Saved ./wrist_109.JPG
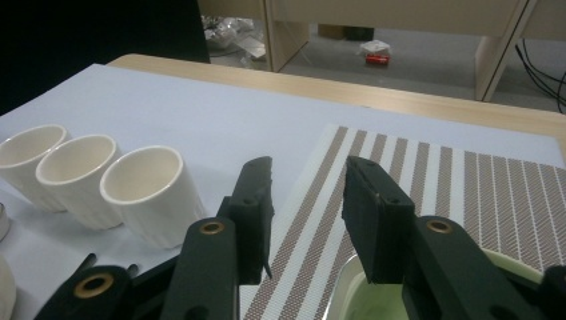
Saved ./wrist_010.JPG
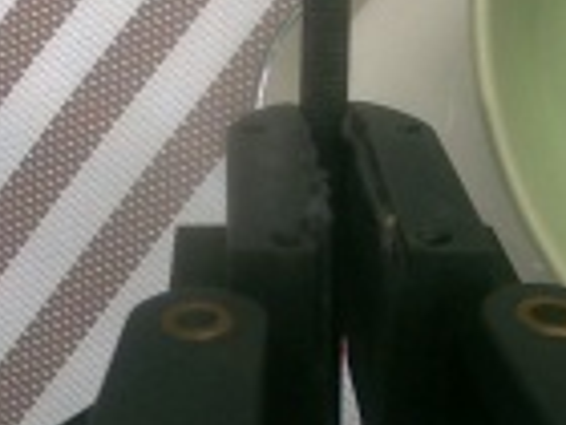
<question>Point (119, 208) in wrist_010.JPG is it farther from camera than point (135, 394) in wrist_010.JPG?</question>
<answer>yes</answer>
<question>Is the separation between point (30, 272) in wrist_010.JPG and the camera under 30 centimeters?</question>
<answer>yes</answer>
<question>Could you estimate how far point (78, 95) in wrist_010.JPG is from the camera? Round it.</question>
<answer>The distance from the camera to point (78, 95) in wrist_010.JPG is 19 centimeters.</answer>
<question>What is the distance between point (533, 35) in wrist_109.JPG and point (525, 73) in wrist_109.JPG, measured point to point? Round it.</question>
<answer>Between point (533, 35) in wrist_109.JPG and point (525, 73) in wrist_109.JPG, the distance is 53 centimeters.</answer>
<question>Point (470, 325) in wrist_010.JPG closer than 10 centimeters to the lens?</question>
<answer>yes</answer>
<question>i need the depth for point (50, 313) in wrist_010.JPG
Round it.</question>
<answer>In camera coordinates, point (50, 313) in wrist_010.JPG has a depth of 19 centimeters.</answer>
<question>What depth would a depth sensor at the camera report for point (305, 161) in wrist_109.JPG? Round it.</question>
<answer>From where the picture was taken, point (305, 161) in wrist_109.JPG is about 31 centimeters away.</answer>
